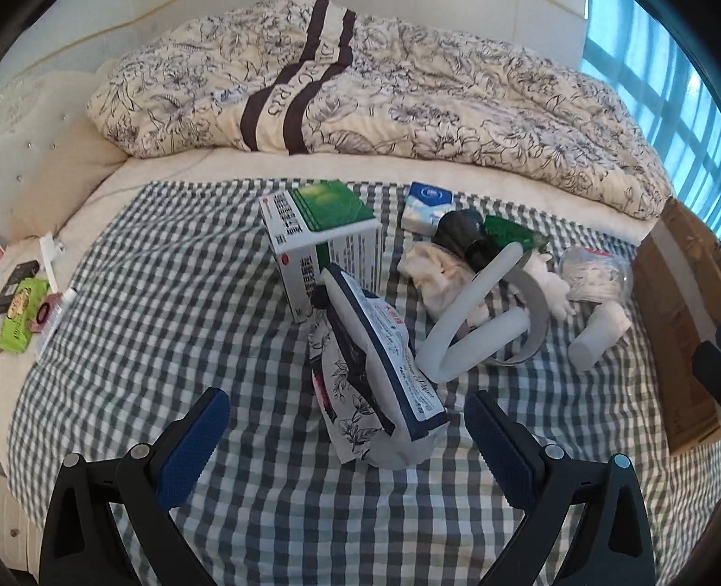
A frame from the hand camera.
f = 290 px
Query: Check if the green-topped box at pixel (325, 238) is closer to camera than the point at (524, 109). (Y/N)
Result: Y.
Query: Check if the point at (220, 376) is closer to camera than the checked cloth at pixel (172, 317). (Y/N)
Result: Y.
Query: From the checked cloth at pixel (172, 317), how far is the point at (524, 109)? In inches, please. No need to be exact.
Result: It's about 29 inches.
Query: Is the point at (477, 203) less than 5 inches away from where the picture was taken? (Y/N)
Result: N.
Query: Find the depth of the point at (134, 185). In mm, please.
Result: Looks like 418 millimeters.
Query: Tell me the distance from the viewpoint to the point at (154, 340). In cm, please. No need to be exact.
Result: The camera is 22 centimeters from the point at (154, 340).
